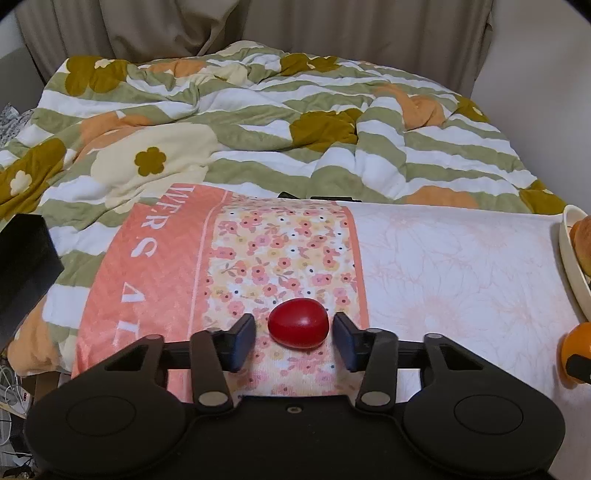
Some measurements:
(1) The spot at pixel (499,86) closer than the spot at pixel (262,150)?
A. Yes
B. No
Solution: B
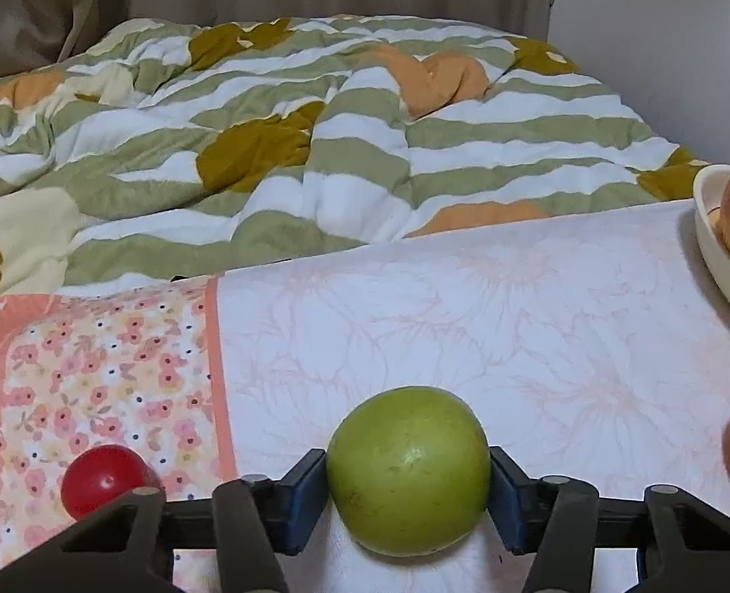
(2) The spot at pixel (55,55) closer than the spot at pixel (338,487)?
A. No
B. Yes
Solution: A
